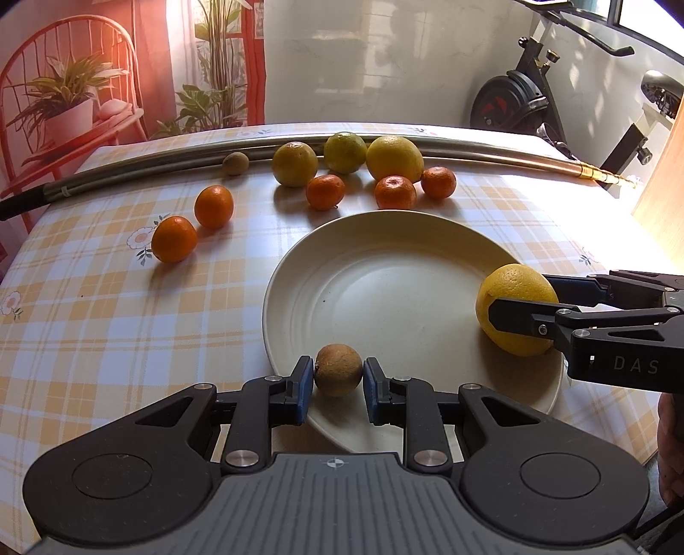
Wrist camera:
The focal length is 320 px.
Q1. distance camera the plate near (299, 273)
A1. 212 millimeters

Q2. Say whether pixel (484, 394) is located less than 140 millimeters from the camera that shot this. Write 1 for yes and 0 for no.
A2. 1

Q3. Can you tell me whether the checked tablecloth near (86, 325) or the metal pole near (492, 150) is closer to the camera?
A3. the checked tablecloth

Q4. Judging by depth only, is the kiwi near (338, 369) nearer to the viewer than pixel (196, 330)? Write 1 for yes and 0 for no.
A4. 1

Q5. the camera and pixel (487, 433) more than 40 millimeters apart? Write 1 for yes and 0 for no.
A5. 1

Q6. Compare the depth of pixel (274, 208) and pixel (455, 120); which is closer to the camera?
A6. pixel (274, 208)

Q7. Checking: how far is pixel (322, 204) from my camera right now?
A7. 278 millimeters

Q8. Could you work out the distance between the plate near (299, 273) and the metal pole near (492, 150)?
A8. 349 millimeters

